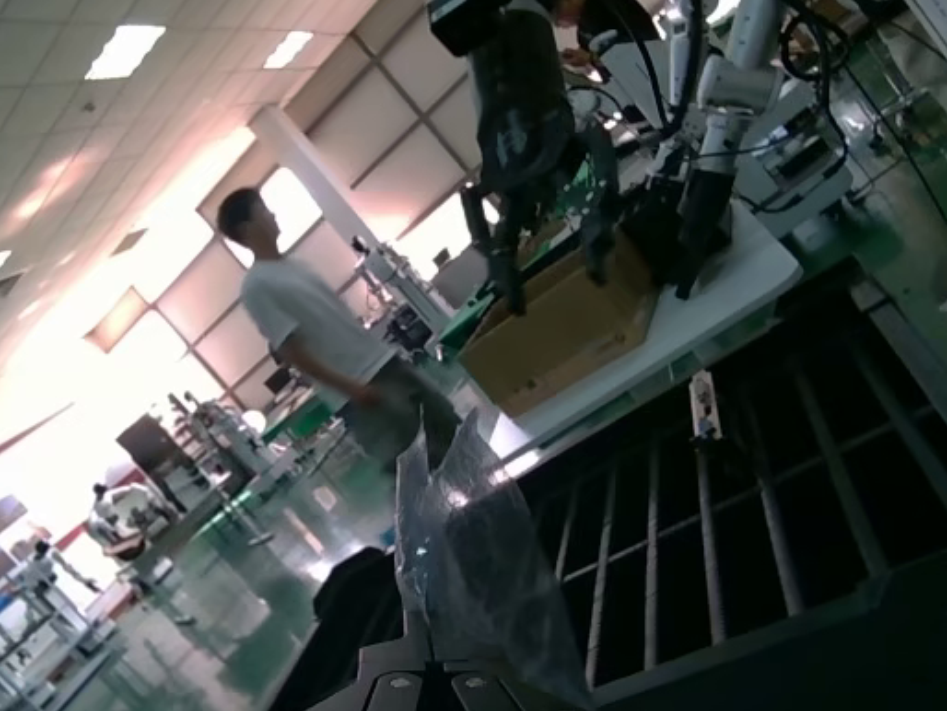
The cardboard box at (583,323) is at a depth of 1.22 metres.
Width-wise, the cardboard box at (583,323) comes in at 0.38 metres.
